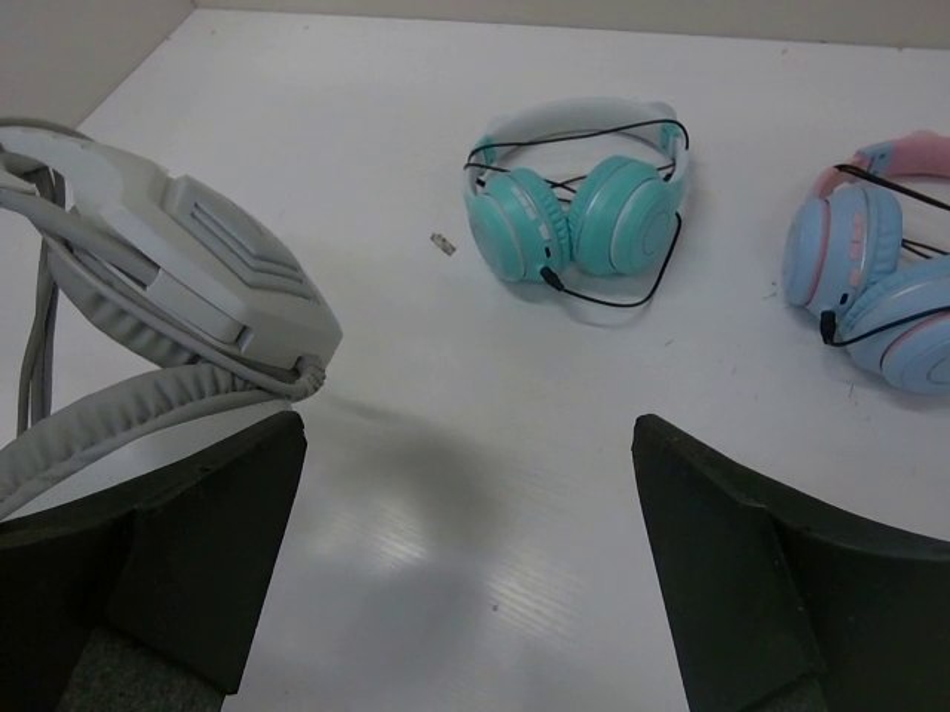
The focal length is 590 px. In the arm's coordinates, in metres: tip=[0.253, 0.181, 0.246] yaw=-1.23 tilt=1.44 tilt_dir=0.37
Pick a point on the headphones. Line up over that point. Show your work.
Headphones: pixel (882, 312)
Where the gripper would land: (566, 590)
Gap right in the picture ≈ 0.193 m
Gap up in the picture ≈ 0.130 m
Picture right, in the arm's axes = (cos(yaw), sin(yaw)) = (cos(-1.23), sin(-1.23)) = (0.334, -0.942)
Picture up, in the arm's axes = (-sin(yaw), cos(yaw)) = (0.942, 0.334)
Move = gap right × picture right + gap up × picture up = 0.193 × (0.334, -0.942) + 0.130 × (0.942, 0.334) = (0.187, -0.138) m
New position = tip + move = (0.253, 0.181) + (0.187, -0.138) = (0.440, 0.043) m
Length of the move = √(0.187² + (-0.138)²) = 0.232 m
Lined up already (within 0.02 m)? 0.232 ≥ 0.02, so no
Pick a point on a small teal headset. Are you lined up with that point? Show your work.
Small teal headset: pixel (618, 226)
Where the gripper would land: (566, 590)
Gap right in the picture ≈ 0.056 m
Gap up in the picture ≈ 0.215 m
Picture right, in the arm's axes = (cos(yaw), sin(yaw)) = (cos(-1.23), sin(-1.23)) = (0.334, -0.942)
Picture up, in the arm's axes = (-sin(yaw), cos(yaw)) = (0.942, 0.334)
Move = gap right × picture right + gap up × picture up = 0.056 × (0.334, -0.942) + 0.215 × (0.942, 0.334) = (0.221, 0.019) m
New position = tip + move = (0.253, 0.181) + (0.221, 0.019) = (0.474, 0.200) m
Length of the move = √(0.221² + 0.019²) = 0.222 m
Lined up (within 0.02 m)? 0.222 ≥ 0.02, so no
